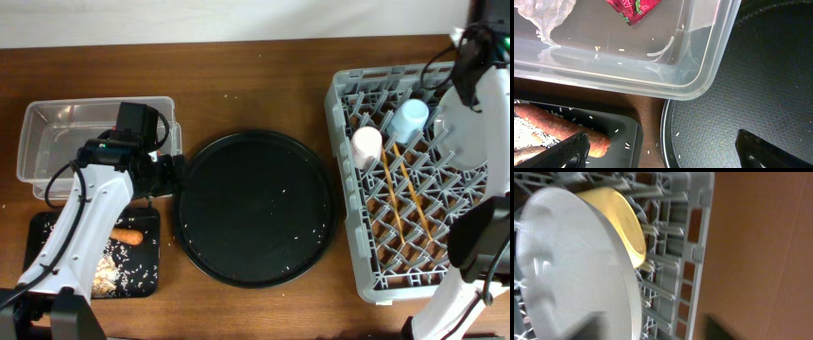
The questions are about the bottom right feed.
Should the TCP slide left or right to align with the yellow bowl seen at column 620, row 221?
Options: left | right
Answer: left
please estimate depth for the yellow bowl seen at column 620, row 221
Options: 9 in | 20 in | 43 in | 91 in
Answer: 9 in
